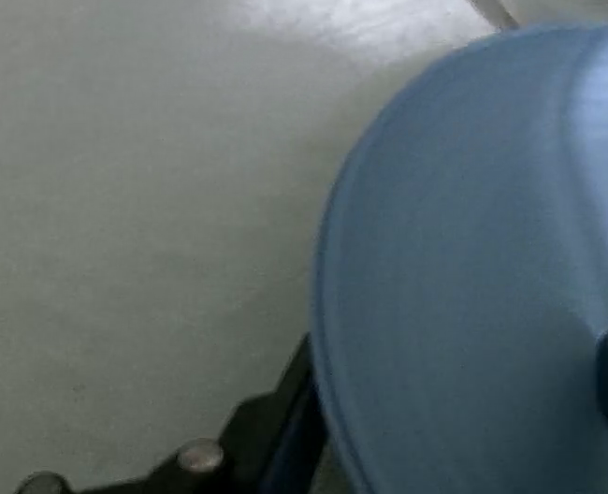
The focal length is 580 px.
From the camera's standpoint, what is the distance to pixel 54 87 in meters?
0.174

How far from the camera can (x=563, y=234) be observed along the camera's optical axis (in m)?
0.135

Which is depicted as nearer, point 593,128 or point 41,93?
point 593,128

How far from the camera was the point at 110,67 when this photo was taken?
182 mm

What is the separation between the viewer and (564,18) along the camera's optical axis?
0.186 metres

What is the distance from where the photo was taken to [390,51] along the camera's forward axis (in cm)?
20.4

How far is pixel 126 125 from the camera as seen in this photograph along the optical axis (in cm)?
17.0

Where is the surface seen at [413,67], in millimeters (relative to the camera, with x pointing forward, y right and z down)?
(201, 39, -66)

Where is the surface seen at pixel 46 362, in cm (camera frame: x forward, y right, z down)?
(13.0, -6.5, 2.8)

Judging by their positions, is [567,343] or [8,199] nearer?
[567,343]

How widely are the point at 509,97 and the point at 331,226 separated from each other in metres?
0.071

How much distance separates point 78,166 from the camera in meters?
0.160

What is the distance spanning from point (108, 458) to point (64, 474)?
0.012 meters

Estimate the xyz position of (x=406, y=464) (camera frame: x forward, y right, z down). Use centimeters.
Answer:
(9.6, 1.6, 3.9)

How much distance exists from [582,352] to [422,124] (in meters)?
0.066

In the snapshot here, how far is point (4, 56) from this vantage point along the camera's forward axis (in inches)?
7.06

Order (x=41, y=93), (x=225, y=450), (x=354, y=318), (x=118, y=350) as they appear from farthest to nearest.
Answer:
(x=41, y=93), (x=118, y=350), (x=354, y=318), (x=225, y=450)

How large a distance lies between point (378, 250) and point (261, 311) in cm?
4.1

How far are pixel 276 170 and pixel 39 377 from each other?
0.089 metres

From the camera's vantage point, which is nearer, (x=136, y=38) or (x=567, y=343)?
(x=567, y=343)

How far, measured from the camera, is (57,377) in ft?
0.422

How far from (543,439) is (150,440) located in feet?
0.282

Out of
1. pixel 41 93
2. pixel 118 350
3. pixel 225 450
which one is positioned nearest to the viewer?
pixel 225 450
